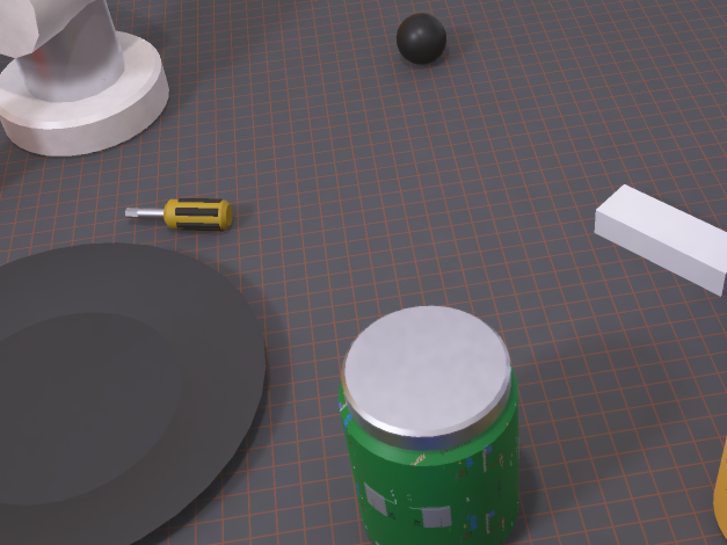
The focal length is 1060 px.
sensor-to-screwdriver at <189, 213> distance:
30.2 inches
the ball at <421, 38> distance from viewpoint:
34.4 inches
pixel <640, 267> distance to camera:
27.9 inches
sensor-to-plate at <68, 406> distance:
26.5 inches
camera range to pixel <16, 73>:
35.2 inches
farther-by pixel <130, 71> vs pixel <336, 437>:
9.6 inches
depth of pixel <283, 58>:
36.8 inches
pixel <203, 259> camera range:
30.0 inches
